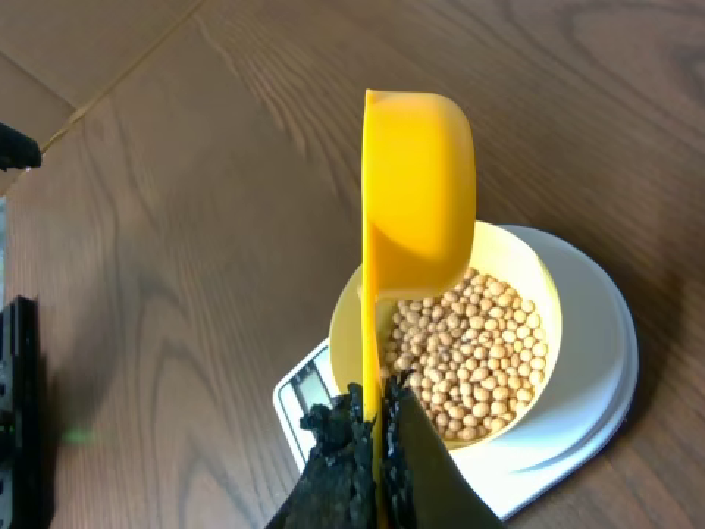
### what is distance of pixel 701,438 to the camera
Give it in mm.
It's roughly 227 millimetres from the lens.

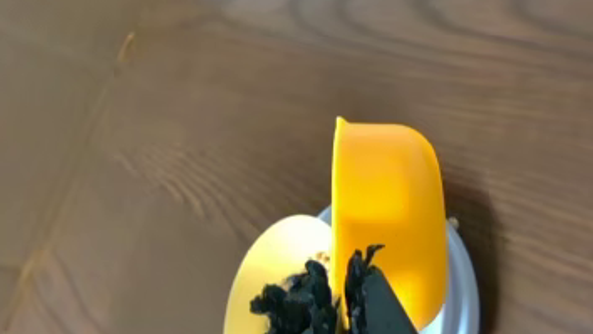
### what is distance of pixel 481,143 to the camera
Give it in mm.
It's roughly 350 millimetres from the lens.

